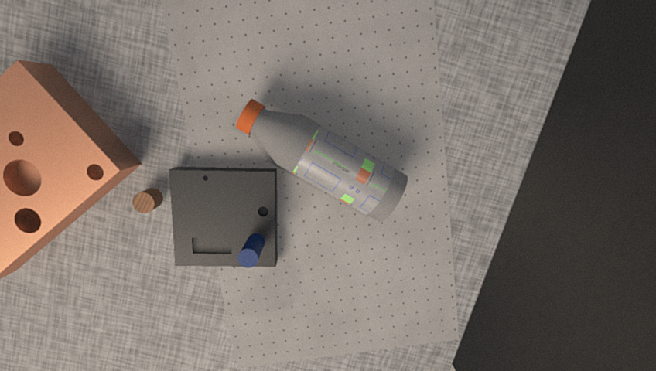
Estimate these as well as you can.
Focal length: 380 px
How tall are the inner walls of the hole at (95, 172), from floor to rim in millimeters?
12
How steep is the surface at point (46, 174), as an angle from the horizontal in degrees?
0
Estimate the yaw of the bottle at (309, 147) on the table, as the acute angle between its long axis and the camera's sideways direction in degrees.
30
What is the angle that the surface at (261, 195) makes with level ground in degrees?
0
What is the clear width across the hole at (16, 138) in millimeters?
13
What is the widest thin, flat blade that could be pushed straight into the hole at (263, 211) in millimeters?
10
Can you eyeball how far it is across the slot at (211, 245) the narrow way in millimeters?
17
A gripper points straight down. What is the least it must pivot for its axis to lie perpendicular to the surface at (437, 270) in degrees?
0
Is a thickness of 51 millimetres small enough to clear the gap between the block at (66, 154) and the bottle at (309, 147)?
Yes
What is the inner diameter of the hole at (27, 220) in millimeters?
24
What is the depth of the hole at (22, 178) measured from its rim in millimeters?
15
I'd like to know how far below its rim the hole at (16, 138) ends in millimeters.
13
